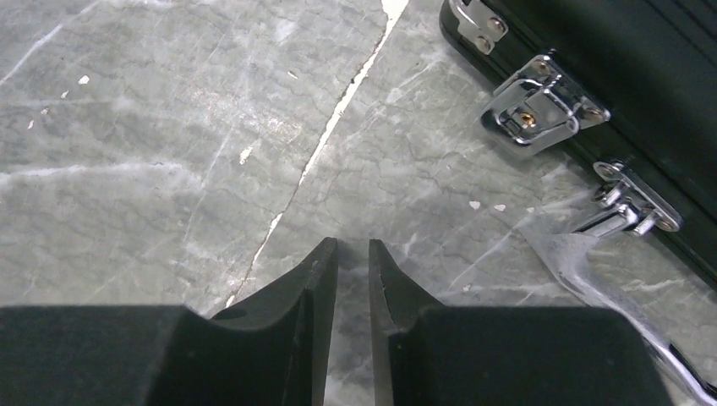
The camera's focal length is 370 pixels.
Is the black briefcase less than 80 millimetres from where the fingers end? No
